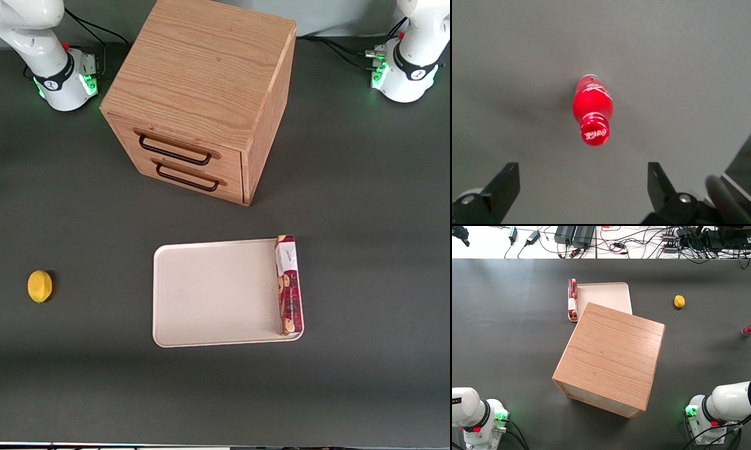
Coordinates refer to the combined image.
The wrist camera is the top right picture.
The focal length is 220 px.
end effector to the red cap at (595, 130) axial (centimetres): 6
